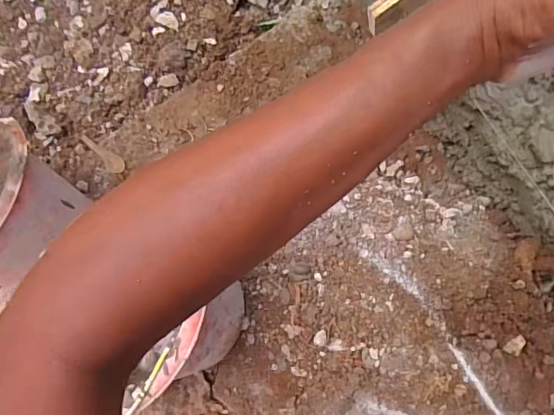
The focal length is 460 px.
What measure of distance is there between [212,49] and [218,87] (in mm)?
81

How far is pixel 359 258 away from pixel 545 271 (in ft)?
0.878

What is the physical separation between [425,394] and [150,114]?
2.254ft

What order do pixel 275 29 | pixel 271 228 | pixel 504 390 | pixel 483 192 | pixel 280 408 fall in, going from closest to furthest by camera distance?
pixel 271 228 → pixel 504 390 → pixel 280 408 → pixel 483 192 → pixel 275 29

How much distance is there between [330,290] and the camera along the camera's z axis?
2.224ft

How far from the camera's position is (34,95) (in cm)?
93.8

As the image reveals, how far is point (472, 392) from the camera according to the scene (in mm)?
611

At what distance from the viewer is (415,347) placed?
633 mm

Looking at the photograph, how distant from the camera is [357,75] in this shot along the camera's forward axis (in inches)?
8.51

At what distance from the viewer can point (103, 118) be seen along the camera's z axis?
3.002ft

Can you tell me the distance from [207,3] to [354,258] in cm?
58.3

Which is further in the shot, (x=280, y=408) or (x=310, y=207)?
(x=280, y=408)

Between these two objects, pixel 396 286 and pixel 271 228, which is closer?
pixel 271 228

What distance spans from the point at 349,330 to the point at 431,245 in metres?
0.176

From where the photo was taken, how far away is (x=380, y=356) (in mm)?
639

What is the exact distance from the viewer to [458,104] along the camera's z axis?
668 millimetres

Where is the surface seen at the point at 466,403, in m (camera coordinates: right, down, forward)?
(0.260, 0.270, 0.610)

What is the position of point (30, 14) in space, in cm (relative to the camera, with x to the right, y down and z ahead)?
(-49.5, -38.7, 95.8)

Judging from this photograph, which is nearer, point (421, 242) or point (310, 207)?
point (310, 207)

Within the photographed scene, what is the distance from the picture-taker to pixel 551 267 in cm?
64.8

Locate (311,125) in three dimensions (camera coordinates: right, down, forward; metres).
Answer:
(0.017, -0.038, 0.215)

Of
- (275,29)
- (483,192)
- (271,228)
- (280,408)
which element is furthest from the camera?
(275,29)

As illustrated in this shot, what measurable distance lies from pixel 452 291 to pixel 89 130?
28.57 inches
